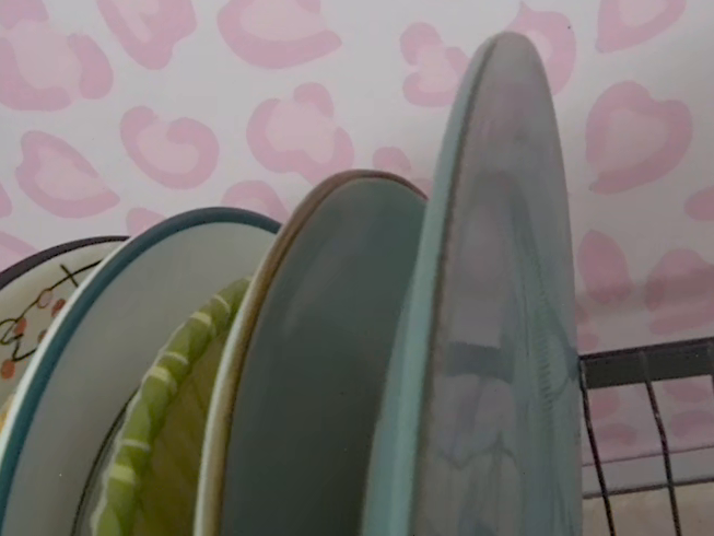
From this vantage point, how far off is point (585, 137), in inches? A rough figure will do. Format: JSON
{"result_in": 15}

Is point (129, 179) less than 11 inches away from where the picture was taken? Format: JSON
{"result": false}

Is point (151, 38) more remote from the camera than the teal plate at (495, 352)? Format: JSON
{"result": true}

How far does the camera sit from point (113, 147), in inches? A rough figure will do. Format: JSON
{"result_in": 18}

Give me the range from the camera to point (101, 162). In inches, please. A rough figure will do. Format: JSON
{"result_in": 18}

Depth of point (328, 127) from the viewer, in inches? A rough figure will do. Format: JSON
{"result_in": 16}

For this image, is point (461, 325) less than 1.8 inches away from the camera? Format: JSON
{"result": false}

